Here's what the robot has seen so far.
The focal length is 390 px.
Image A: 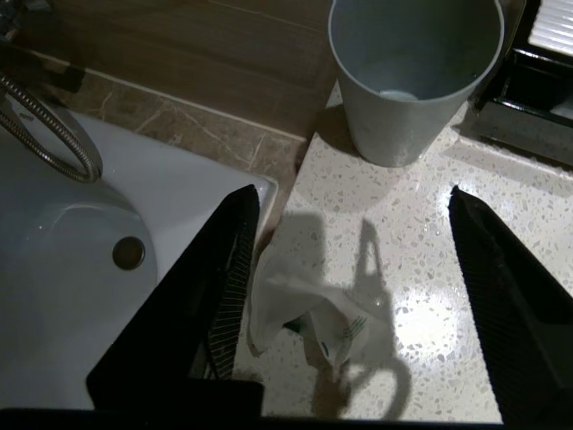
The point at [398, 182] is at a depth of 263 mm.
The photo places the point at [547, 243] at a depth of 238 mm.
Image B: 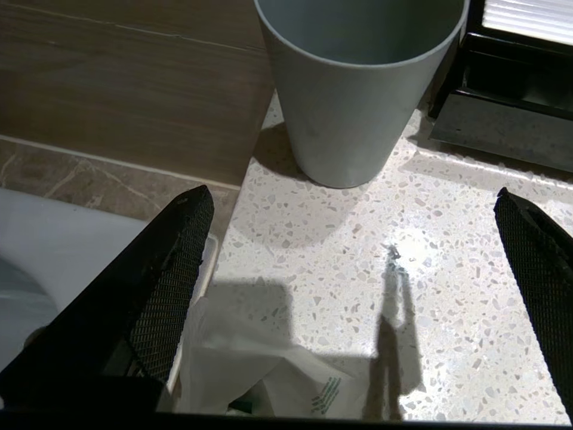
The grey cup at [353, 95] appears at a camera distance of 135 mm.
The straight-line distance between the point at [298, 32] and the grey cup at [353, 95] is 57 mm.
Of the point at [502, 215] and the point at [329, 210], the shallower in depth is the point at [502, 215].
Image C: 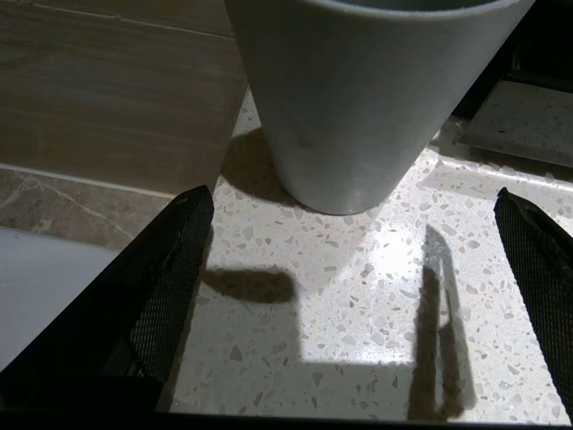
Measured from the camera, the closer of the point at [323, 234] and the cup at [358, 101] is the cup at [358, 101].
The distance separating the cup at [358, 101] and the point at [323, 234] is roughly 87 mm.
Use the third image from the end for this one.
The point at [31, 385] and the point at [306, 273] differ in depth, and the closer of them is the point at [306, 273].
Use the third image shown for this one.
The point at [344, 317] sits 151 mm from the camera.
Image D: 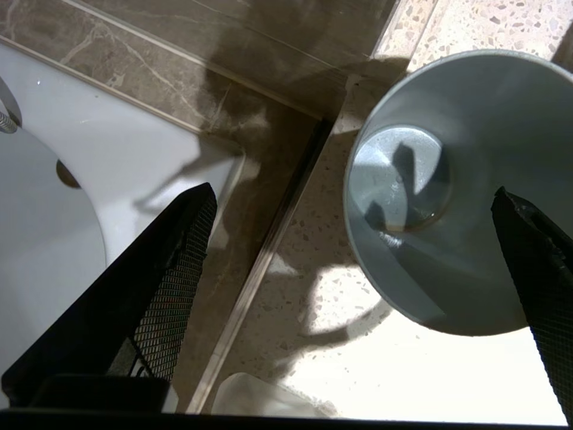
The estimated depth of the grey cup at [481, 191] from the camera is 177 mm.
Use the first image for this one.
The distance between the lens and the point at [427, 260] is 248 mm.
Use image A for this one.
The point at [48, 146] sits 610 mm from the camera.
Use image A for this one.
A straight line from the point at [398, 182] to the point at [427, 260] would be 58 mm long.
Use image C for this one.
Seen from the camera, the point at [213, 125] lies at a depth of 300 mm.
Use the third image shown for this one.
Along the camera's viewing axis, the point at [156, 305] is 83 mm out.
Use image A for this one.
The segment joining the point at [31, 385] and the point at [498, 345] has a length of 1128 mm.
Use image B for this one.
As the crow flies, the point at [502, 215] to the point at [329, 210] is 116 mm.
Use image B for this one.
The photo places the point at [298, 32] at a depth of 172 mm.
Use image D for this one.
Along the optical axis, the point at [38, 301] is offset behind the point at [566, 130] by 793 mm.
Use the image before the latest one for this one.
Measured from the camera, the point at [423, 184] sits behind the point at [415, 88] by 92 mm.
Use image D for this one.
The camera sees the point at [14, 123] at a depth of 462 mm.
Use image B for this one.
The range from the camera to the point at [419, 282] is 204 mm.
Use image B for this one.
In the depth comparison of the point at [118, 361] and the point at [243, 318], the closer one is the point at [118, 361].
